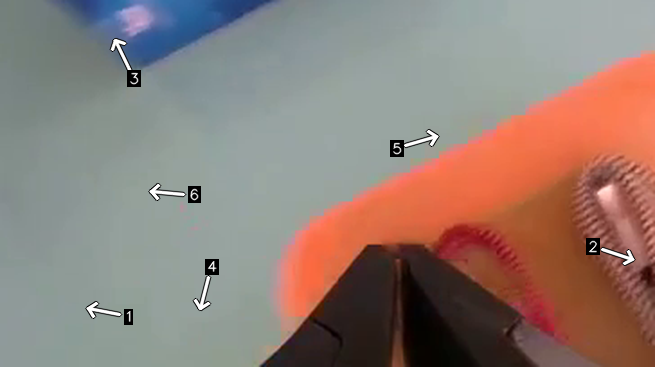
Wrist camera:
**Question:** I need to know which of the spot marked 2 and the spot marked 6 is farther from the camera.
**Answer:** The spot marked 6.

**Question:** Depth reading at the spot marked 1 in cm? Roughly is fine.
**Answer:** 25 cm.

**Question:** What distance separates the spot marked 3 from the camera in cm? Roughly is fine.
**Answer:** 25 cm.

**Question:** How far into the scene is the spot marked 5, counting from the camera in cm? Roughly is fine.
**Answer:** 22 cm.

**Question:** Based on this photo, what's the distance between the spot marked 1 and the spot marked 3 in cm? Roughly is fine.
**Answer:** 11 cm.

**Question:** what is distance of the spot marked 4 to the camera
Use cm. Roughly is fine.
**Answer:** 23 cm.

